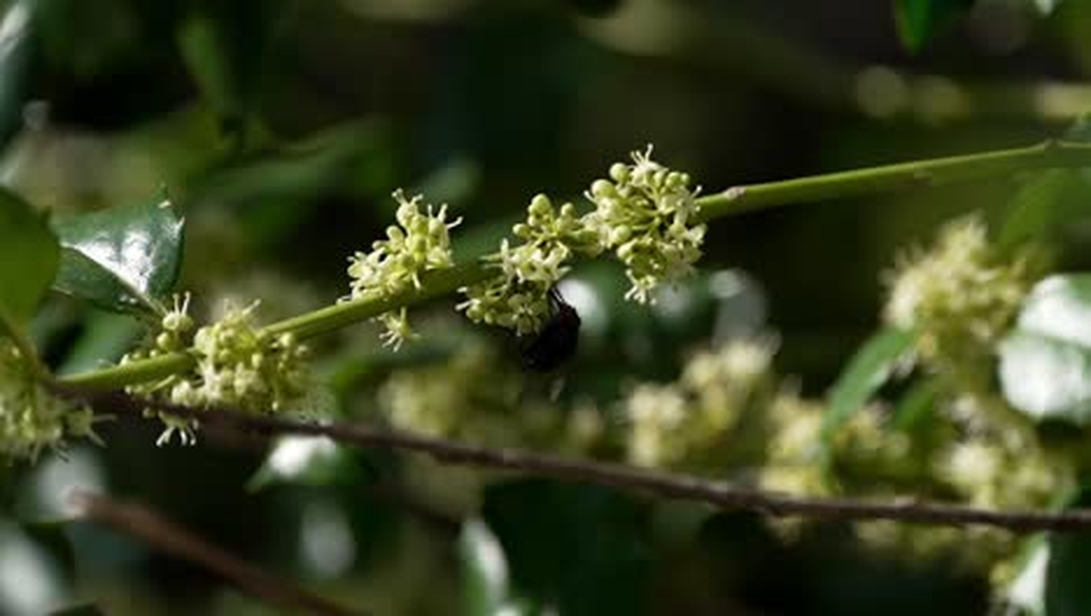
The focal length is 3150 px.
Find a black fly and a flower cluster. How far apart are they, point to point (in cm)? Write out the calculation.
Black fly: pixel (553, 337), depth ≈ 37.5 cm
Flower cluster: pixel (614, 225), depth ≈ 34.8 cm
Offset across the image ≈ 1.4 cm
Depth offset = 37.5 - 34.8 = 2.7 cm
Straight-line distance = sqrt(offset across the image^2 + depth offset^2) = sqrt(1.4^2 + 2.7^2) = 3.0 cm
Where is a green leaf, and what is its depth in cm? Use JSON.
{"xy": [122, 257], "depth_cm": 38.1}
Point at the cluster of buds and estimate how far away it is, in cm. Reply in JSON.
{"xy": [224, 367], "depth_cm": 34.5}
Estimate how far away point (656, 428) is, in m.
0.473
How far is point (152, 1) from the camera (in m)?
0.483
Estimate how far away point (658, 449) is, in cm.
47.1
